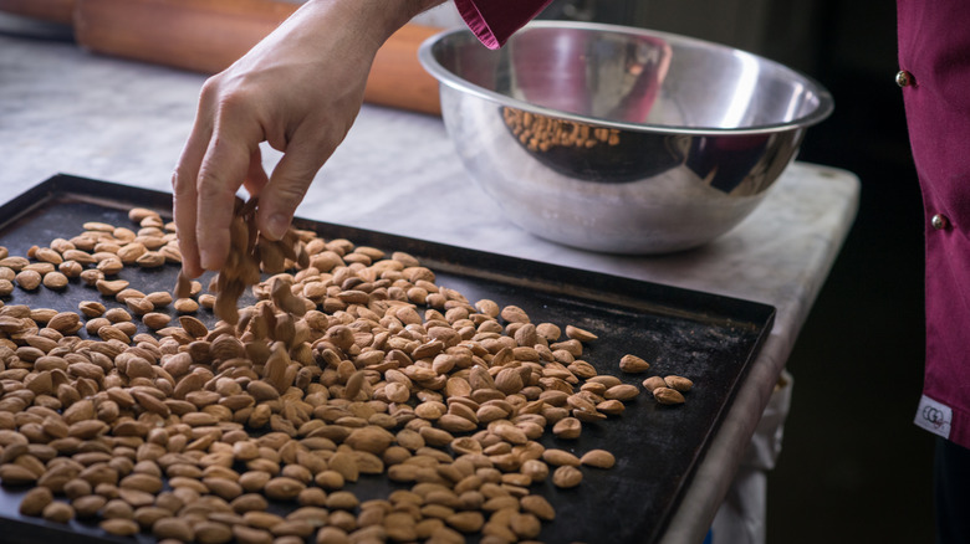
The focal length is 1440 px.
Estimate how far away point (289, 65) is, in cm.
101.8
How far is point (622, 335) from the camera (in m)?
1.13
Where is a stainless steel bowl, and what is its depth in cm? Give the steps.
Position in the image: (621, 129)
Edges: (442, 107), (796, 148)
Size in the image = √((796 − 442)² + (148 − 107)²) = 356 px
Physical size ≈ 31.0 cm
Distance from the camera = focal length × physical size ÷ size in the image = 1440 × 31.0 ÷ 356 = 125.4 cm
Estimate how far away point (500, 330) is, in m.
1.13
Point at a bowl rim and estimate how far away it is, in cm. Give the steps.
Position in the image: (619, 124)
Edges: (418, 57), (832, 106)
Size in the image = √((832 − 418)² + (106 − 57)²) = 417 px
Physical size ≈ 36.0 cm
Distance from the camera = focal length × physical size ÷ size in the image = 1440 × 36.0 ÷ 417 = 124.3 cm
